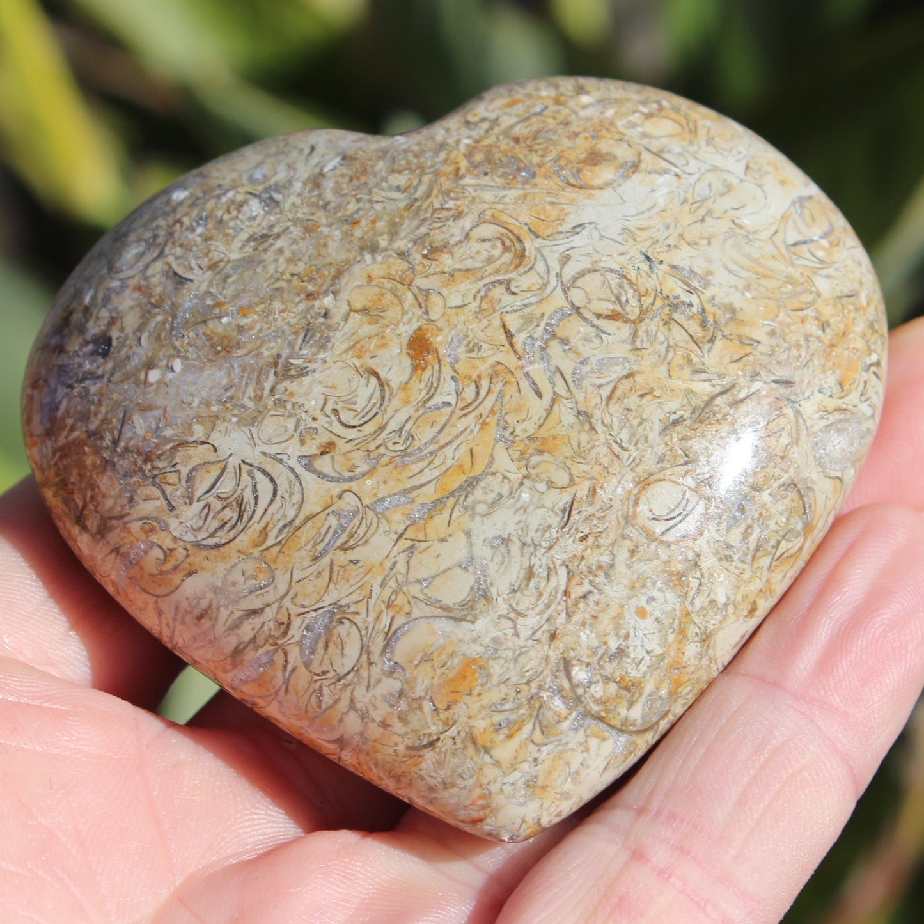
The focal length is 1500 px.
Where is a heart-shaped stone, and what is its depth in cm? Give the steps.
Location: (465, 427)
Opposite edges: (51, 504), (878, 349)
Size in the image = √((878 − 51)² + (504 − 349)²) = 841 px
True size ≈ 7.4 cm
Distance from the camera = focal length × true size / size in the image = 1500 × 7.4 / 841 = 13.2 cm
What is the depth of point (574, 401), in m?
0.131
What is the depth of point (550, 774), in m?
0.127
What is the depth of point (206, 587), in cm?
13.1
